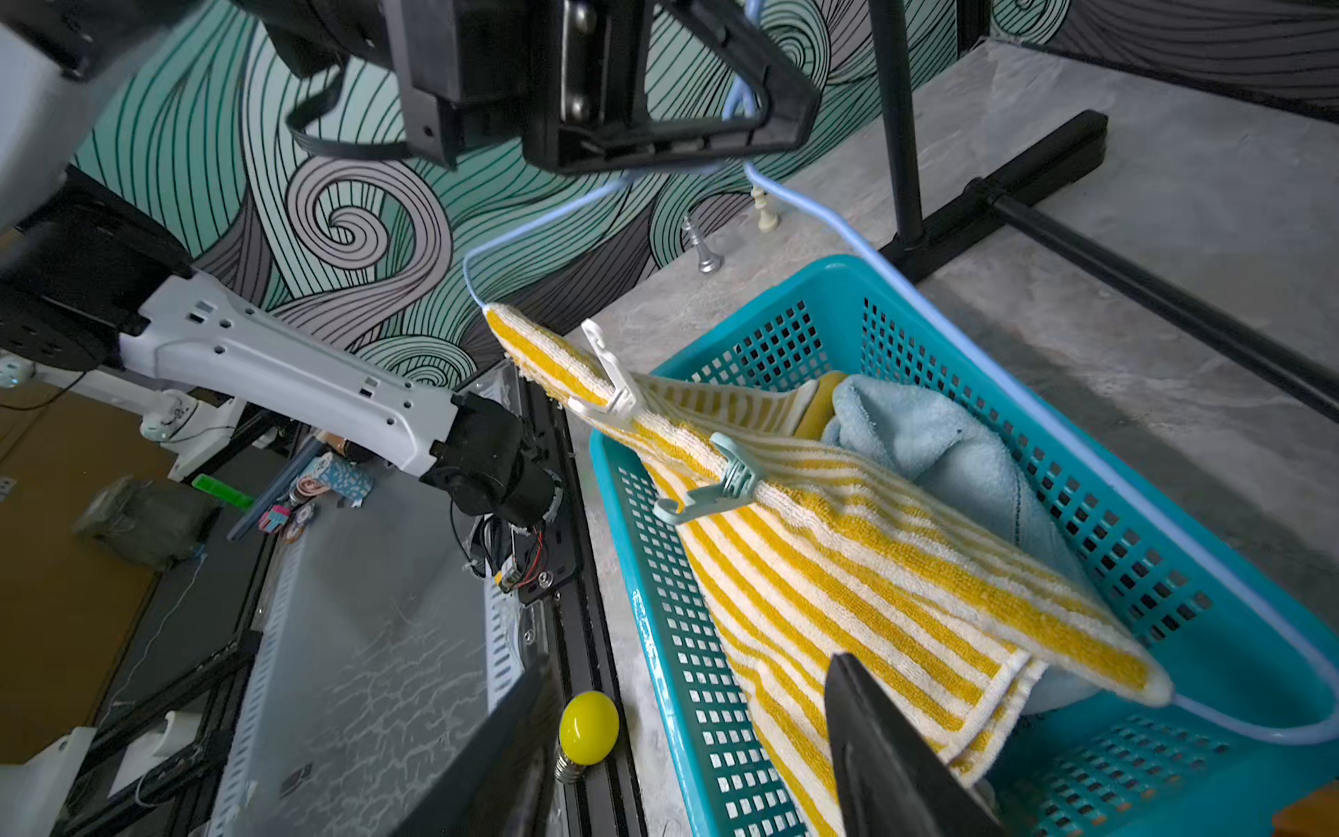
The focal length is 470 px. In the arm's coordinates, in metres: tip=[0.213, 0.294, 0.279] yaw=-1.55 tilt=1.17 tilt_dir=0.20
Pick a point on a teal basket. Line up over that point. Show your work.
Teal basket: at (1104, 765)
Where the gripper would land: (855, 774)
Gap right in the picture ≈ 0.121 m
Gap up in the picture ≈ 0.000 m
Picture right, in the arm's axes = (cos(yaw), sin(yaw)) = (cos(-1.55), sin(-1.55)) = (0.021, -1.000)
Picture up, in the arm's axes = (-sin(yaw), cos(yaw)) = (1.000, 0.021)
Move = gap right × picture right + gap up × picture up = 0.121 × (0.021, -1.000) + 0.000 × (1.000, 0.021) = (0.003, -0.121) m
Target = tip + move = (0.213, 0.294) + (0.003, -0.121) = (0.216, 0.173) m
Distance to move = √(0.003² + (-0.121)²) = 0.121 m
Lined up to begin with (within 0.02 m)? 0.121 ≥ 0.02, so no
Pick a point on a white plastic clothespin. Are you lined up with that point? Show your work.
White plastic clothespin: at (616, 413)
Where the gripper would land: (855, 774)
Gap right in the picture ≈ -0.062 m
Gap up in the picture ≈ 0.126 m
Picture right, in the arm's axes = (cos(yaw), sin(yaw)) = (cos(-1.55), sin(-1.55)) = (0.021, -1.000)
Picture up, in the arm's axes = (-sin(yaw), cos(yaw)) = (1.000, 0.021)
Move = gap right × picture right + gap up × picture up = -0.062 × (0.021, -1.000) + 0.126 × (1.000, 0.021) = (0.125, 0.065) m
Target = tip + move = (0.213, 0.294) + (0.125, 0.065) = (0.338, 0.359) m
Distance to move = √(0.125² + 0.065²) = 0.141 m
Lined up (within 0.02 m)? 0.141 ≥ 0.02, so no
